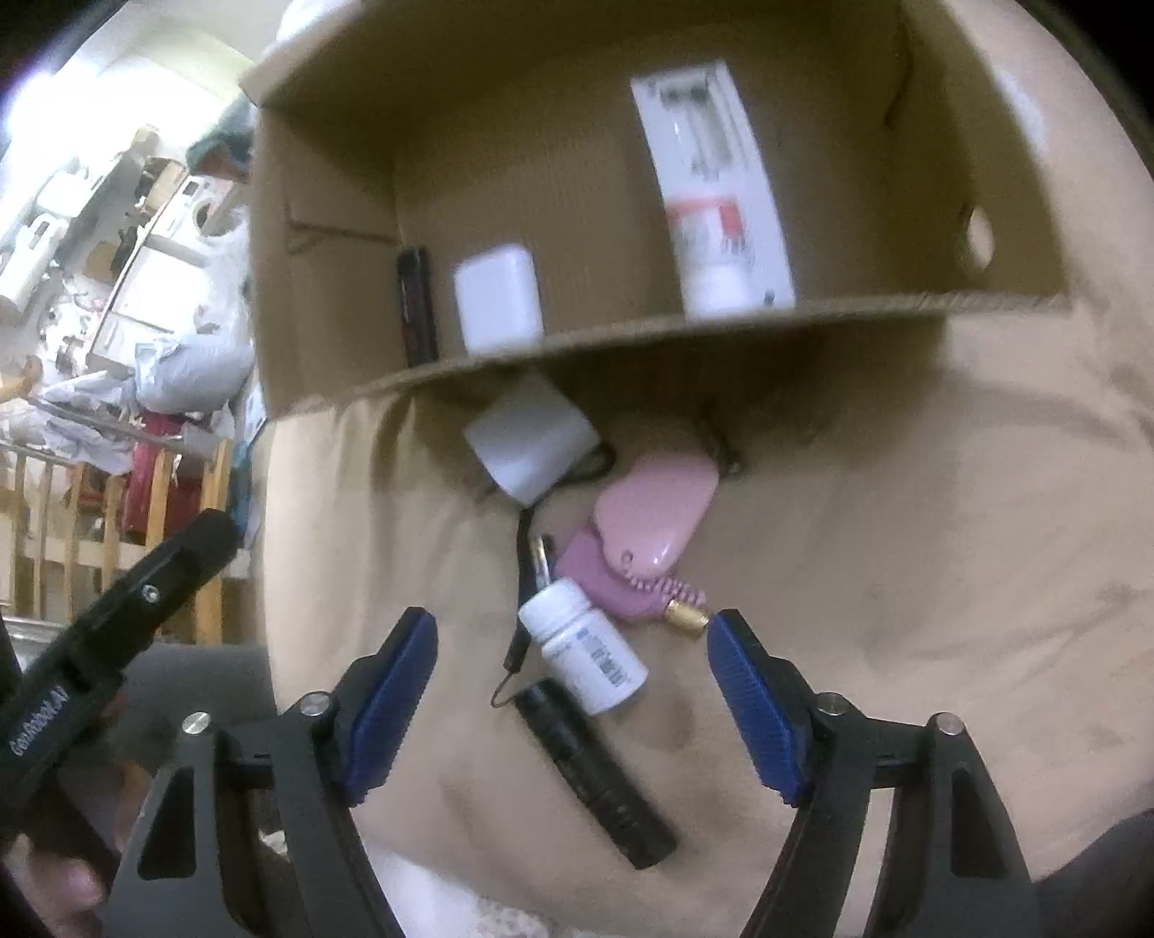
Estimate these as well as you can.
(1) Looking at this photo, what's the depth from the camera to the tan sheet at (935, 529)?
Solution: about 11.6 centimetres
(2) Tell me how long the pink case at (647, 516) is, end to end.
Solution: about 4.9 centimetres
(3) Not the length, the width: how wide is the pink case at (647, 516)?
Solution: about 3.4 centimetres
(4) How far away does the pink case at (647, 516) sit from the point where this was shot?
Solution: about 15.5 centimetres
